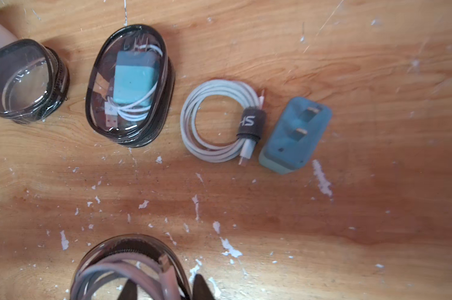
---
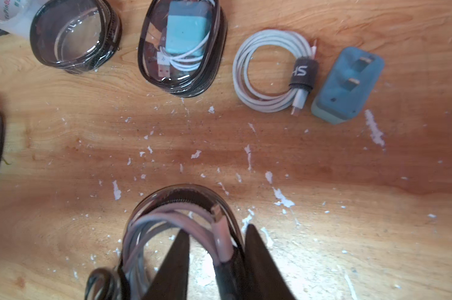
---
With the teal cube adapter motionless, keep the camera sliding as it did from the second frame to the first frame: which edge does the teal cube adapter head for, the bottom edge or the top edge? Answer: the bottom edge
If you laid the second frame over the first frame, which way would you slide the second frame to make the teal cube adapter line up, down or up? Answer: down
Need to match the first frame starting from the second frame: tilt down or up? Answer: up
